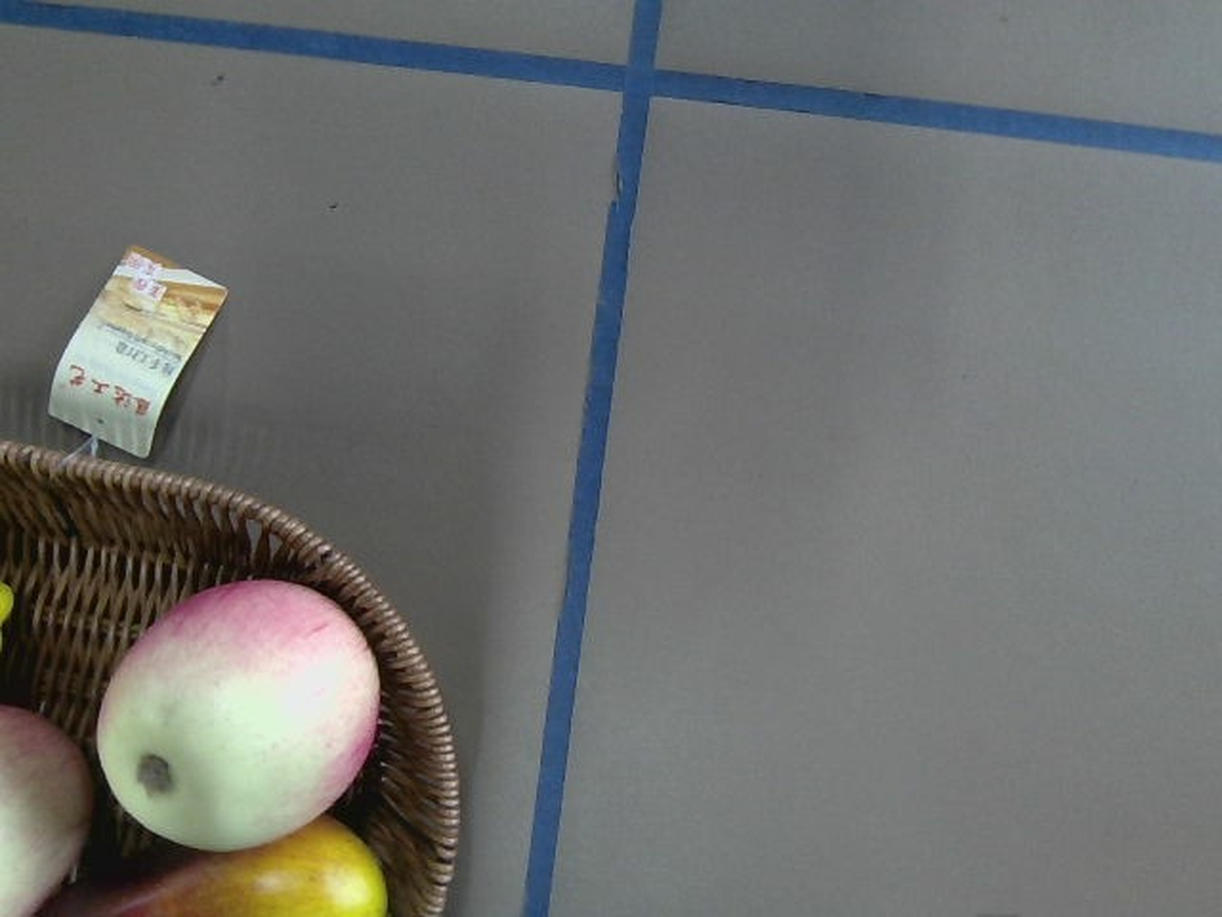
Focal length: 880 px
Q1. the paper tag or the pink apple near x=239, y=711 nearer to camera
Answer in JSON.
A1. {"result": "pink apple"}

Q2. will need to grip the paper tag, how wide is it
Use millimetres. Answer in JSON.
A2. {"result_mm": 42}

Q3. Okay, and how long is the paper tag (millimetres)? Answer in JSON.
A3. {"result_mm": 71}

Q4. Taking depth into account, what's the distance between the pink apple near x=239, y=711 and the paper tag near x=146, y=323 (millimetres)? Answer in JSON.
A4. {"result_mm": 158}

